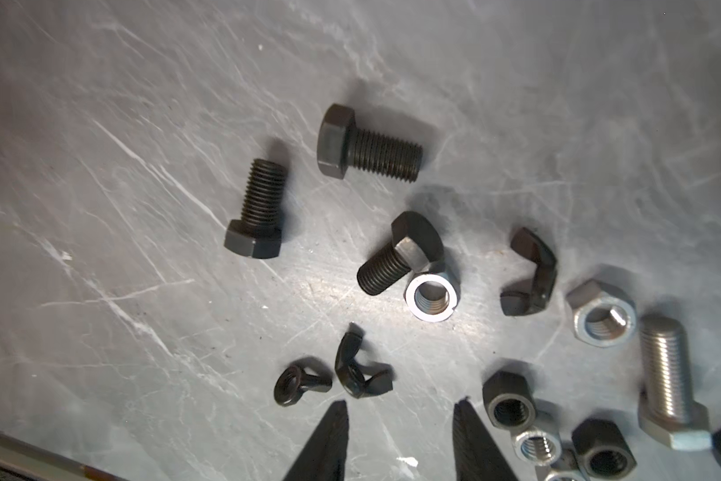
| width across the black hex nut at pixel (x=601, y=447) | 1 inch |
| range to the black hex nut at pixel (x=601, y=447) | 6 inches |
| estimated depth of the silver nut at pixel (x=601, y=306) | 5 inches |
